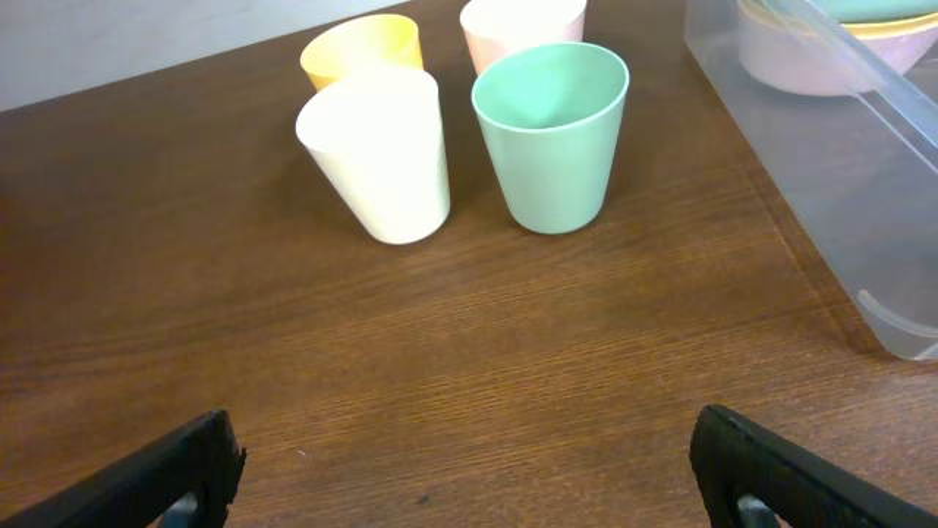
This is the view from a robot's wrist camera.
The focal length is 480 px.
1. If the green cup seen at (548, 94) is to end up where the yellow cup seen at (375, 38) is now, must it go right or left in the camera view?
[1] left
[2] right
[1] left
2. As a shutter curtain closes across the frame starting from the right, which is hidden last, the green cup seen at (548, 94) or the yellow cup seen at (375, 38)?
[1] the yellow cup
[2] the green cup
[1] the yellow cup
